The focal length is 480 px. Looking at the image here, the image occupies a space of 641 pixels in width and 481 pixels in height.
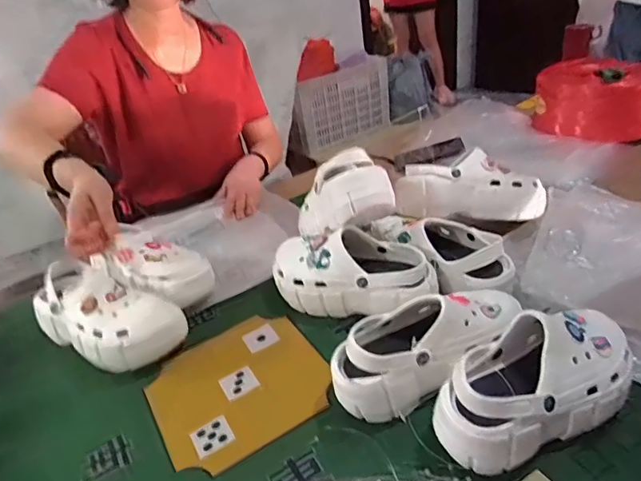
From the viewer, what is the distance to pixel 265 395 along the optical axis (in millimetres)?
605

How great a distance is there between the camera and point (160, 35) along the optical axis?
1.058 m

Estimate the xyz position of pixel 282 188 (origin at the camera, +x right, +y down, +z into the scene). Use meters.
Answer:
(-0.153, -0.215, 2.050)

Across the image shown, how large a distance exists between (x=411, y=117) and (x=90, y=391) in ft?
7.714

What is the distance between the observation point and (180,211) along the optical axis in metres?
1.142

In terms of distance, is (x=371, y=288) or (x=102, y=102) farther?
(x=102, y=102)

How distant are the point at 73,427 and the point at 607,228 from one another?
0.856 m

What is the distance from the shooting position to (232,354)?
683 millimetres

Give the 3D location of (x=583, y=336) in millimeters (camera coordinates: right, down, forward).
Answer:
(290, 106, 503)

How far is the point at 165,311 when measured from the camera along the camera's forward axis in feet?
2.202

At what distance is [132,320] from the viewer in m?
0.656

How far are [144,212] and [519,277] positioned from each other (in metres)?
0.827

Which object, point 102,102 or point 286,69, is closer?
point 102,102

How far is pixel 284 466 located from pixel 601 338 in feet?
1.232

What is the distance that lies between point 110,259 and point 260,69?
1944 millimetres

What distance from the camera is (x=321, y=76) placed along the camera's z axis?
2.662m

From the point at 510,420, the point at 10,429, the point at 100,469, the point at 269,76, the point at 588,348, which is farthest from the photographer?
the point at 269,76

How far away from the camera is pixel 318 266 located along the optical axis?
0.678m

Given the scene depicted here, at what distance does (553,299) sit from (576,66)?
0.623m

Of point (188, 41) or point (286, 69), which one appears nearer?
point (188, 41)

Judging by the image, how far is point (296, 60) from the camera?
256.5 cm

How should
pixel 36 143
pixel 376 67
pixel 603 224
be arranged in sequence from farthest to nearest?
pixel 376 67
pixel 36 143
pixel 603 224

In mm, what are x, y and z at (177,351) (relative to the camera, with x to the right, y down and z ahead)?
(-203, 159, 699)
